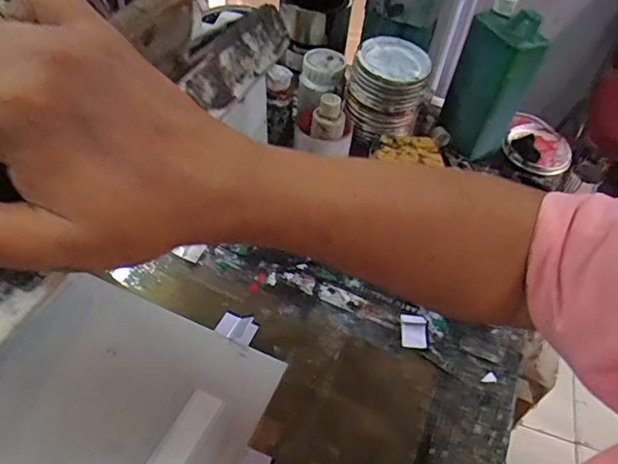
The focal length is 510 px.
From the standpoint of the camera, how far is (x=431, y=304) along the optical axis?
13.28 inches

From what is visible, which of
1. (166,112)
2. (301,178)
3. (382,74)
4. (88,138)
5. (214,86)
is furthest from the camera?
(382,74)

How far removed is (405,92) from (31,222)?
566 mm

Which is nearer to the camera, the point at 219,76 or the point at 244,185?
the point at 244,185

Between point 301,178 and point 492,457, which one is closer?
point 301,178

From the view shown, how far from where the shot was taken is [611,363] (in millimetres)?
293

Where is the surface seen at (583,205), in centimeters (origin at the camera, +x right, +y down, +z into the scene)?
(16.8, -1.6, 31.1)

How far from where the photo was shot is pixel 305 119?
68.7 cm

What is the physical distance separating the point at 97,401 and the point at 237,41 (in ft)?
1.23

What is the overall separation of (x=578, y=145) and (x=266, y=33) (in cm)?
189.4

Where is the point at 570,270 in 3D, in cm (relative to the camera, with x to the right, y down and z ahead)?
(15.3, 2.3, 29.7)

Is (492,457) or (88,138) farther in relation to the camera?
(492,457)

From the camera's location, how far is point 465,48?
28.58 inches

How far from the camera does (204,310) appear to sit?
1.827ft

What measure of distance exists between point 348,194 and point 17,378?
410 millimetres

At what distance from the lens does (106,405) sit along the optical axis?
1.620ft

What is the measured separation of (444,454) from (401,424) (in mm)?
89

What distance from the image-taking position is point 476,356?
552 millimetres

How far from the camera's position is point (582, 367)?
0.31 metres

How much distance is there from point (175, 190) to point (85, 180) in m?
0.04

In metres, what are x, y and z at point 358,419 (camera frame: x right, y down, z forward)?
(0.056, 0.215, 0.583)

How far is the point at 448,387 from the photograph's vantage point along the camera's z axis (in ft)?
1.72

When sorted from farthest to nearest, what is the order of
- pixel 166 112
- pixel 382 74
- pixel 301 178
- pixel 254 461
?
pixel 382 74 > pixel 254 461 > pixel 301 178 > pixel 166 112
